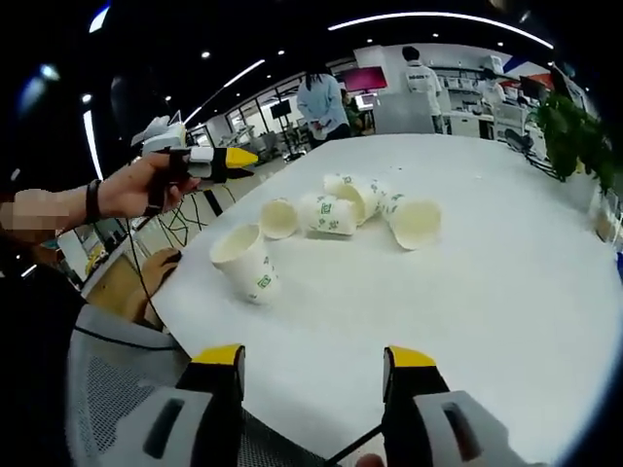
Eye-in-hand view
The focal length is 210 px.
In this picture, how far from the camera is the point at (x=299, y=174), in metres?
Approximately 0.699 metres.
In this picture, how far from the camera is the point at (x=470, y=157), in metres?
Approximately 0.484 metres.
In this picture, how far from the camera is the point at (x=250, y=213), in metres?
Approximately 0.542 metres.
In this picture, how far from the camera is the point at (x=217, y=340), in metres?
Approximately 0.235 metres.
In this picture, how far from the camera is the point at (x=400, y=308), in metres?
Approximately 0.204 metres.
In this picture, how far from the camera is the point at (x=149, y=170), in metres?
Approximately 0.196 metres.
